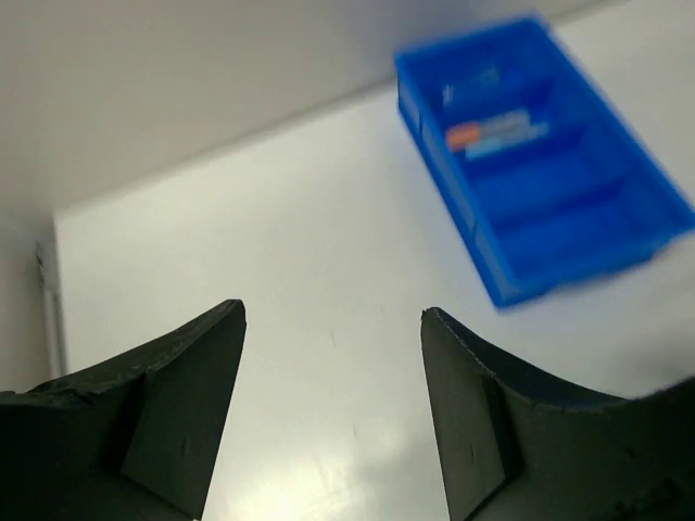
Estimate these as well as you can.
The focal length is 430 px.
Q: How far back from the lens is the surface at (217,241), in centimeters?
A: Approx. 54.9cm
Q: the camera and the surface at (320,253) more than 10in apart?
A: Yes
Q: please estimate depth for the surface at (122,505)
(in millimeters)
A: Approx. 76mm
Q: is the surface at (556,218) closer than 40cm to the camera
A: No
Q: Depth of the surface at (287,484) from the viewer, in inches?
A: Approx. 16.6in
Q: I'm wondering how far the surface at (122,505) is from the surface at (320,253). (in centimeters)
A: Approx. 45.3cm
